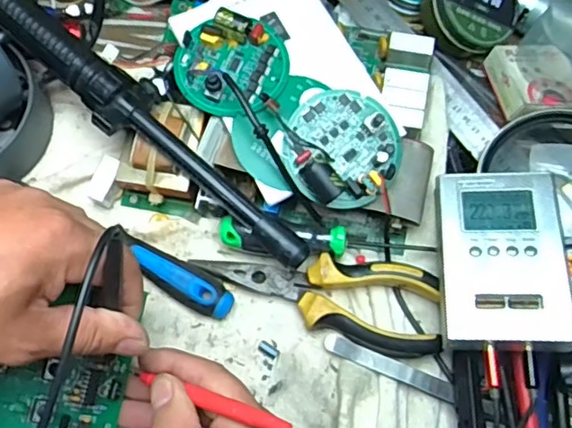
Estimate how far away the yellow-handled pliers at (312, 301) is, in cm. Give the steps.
Opposite edges: (188, 261), (438, 295)
Actual span across the line of sight ≈ 15.4 cm
Span in the image = √((438 − 188)² + (295 − 261)²) = 252 px
Focal length ≈ 590 px
Depth = focal length × actual span ÷ span in the image = 590 × 15.4 ÷ 252 = 36.1 cm
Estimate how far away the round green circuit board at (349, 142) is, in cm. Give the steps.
Opposite edges: (281, 151), (402, 151)
Actual span across the line of sight ≈ 7.3 cm
Span in the image = 402 − 281 = 121 px
Depth = focal length × actual span ÷ span in the image = 590 × 7.3 ÷ 121 = 35.6 cm
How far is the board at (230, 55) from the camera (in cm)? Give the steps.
Opposite edges: (172, 60), (289, 60)
Actual span across the line of sight ≈ 7.3 cm
Span in the image = 289 − 172 = 117 px
Depth = focal length × actual span ÷ span in the image = 590 × 7.3 ÷ 117 = 36.8 cm
